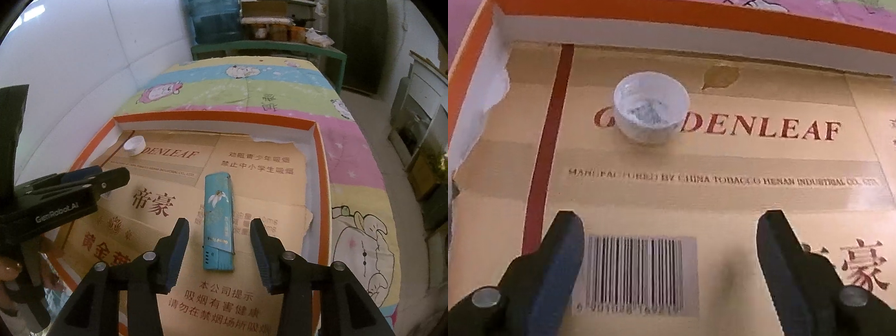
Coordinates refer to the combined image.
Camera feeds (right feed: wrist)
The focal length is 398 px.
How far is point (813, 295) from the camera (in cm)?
7.8
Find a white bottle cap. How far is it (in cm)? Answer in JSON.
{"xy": [649, 108], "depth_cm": 15.9}
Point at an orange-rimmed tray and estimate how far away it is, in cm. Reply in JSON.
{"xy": [729, 14], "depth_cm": 18.0}
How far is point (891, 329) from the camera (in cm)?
6.3
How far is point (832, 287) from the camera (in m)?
0.081
